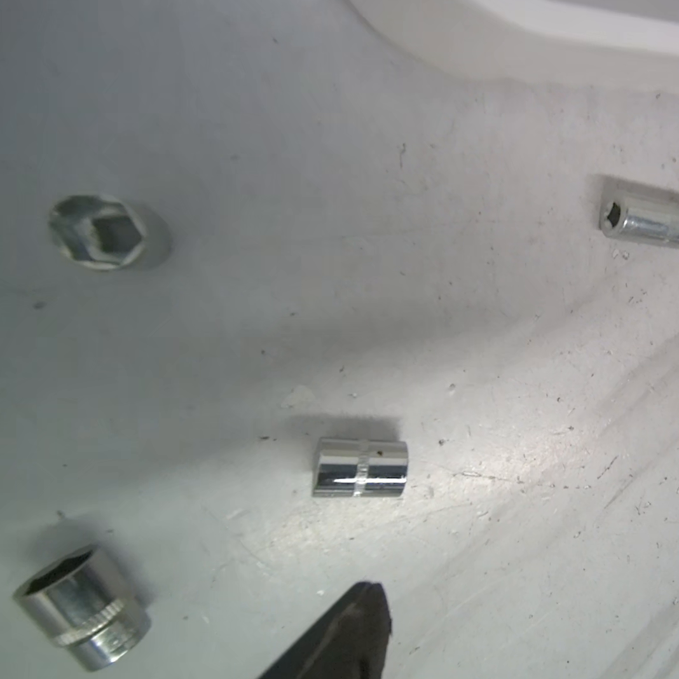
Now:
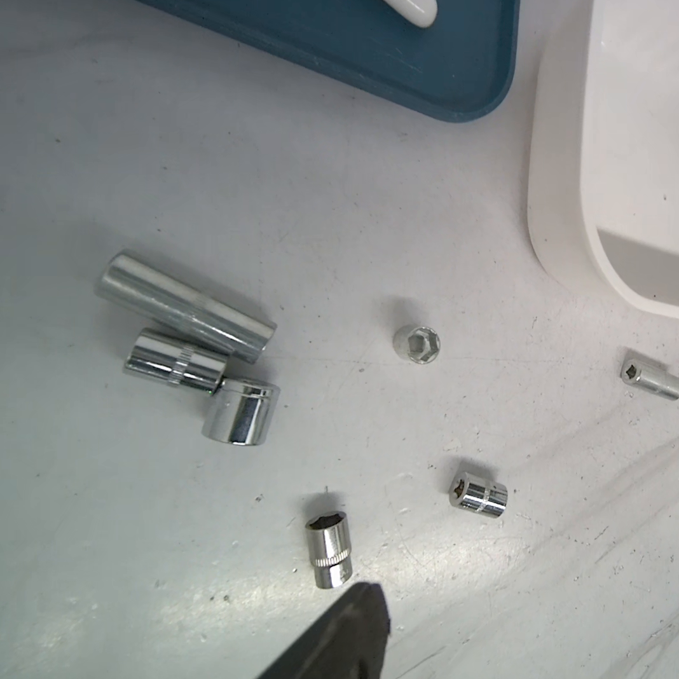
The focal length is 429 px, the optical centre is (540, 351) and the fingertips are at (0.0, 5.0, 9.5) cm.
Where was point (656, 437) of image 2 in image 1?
out of view
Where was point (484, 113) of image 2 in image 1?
out of view
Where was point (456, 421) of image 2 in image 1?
[291, 359]
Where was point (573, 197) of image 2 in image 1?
out of view
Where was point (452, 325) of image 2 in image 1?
[219, 186]
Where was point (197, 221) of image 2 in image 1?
out of view
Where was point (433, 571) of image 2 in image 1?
[325, 581]
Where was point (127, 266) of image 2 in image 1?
out of view
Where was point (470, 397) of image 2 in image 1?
[306, 313]
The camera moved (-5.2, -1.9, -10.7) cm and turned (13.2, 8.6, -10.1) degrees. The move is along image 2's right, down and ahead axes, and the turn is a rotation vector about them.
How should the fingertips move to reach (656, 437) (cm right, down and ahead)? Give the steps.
In image 1: out of view, so can't triangulate
Estimated depth ~ 31.7 cm
Right of the camera ~ 8.6 cm
Down from the camera ~ 6.0 cm
From the fingertips = (right, down, depth) - fingertips = (8.6, 6.0, 31.7) - (0.0, 5.0, 9.5) = (8.6, 1.0, 22.2) cm
Between the fingers? no
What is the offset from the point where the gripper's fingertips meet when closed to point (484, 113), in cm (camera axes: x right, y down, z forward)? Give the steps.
In image 1: out of view, so can't triangulate
Estimated depth ~ 20.1 cm
Right of the camera ~ -2.6 cm
Down from the camera ~ -10.5 cm
From the fingertips = (right, down, depth) - fingertips = (-2.6, -10.5, 20.1) - (0.0, 5.0, 9.5) = (-2.6, -15.5, 10.6) cm
Between the fingers? no
